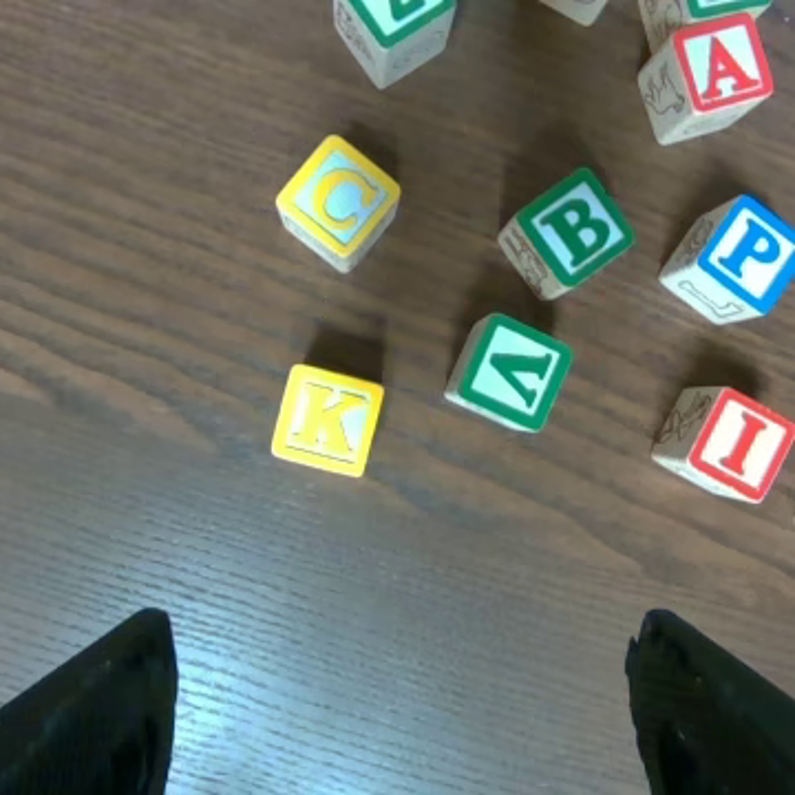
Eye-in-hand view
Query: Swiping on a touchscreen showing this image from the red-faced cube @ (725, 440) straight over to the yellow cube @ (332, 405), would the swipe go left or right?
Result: left
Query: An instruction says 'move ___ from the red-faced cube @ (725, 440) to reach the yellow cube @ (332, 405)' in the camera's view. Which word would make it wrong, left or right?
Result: right
